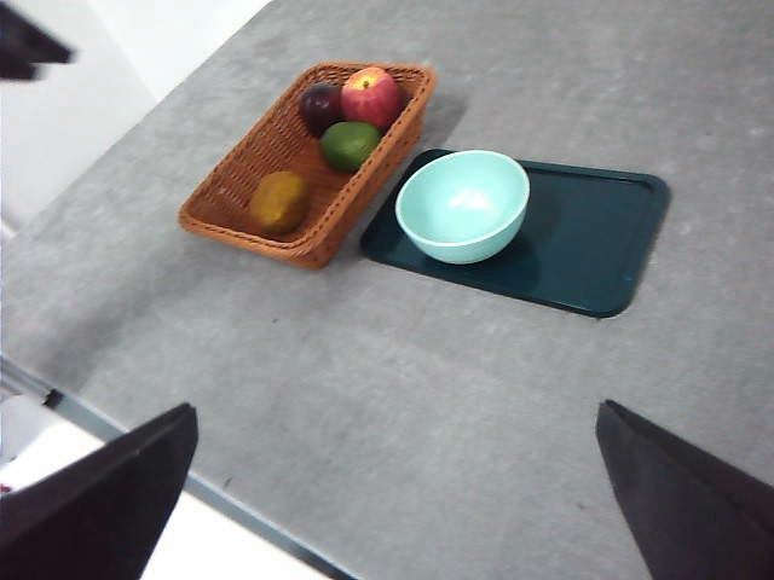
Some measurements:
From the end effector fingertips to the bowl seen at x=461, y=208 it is 43.8 cm.
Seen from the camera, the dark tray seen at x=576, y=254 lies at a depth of 48.7 cm.
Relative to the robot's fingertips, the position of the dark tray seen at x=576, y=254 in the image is higher.
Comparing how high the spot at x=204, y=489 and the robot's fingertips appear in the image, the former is lower.
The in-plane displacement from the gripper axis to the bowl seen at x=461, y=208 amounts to 6.4 cm to the right and 5.0 cm down.
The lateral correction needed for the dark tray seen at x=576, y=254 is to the right.
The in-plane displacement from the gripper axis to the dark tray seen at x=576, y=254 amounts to 16.0 cm to the right and 7.6 cm down.
